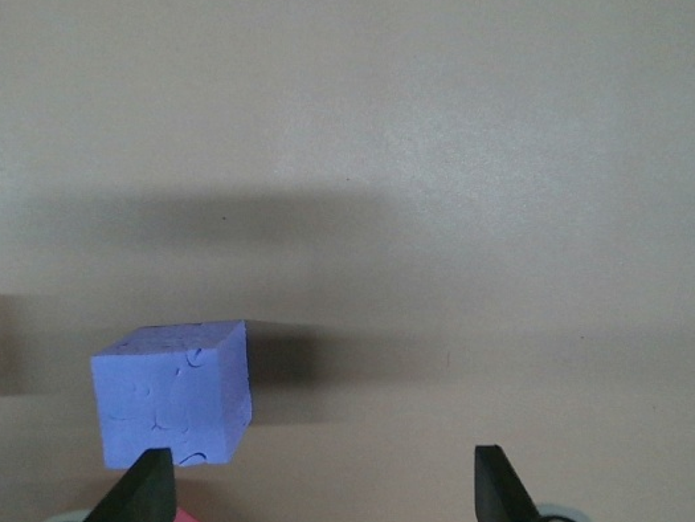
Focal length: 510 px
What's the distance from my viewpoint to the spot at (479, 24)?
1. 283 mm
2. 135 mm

1.

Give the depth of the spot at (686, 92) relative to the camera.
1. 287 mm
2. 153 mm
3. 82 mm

1.

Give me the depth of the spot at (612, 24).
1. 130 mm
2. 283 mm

2.

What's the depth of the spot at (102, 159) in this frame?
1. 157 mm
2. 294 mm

2.

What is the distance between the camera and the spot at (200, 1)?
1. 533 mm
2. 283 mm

2.

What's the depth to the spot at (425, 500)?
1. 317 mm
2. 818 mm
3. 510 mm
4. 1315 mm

1.

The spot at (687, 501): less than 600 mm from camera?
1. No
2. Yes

2.

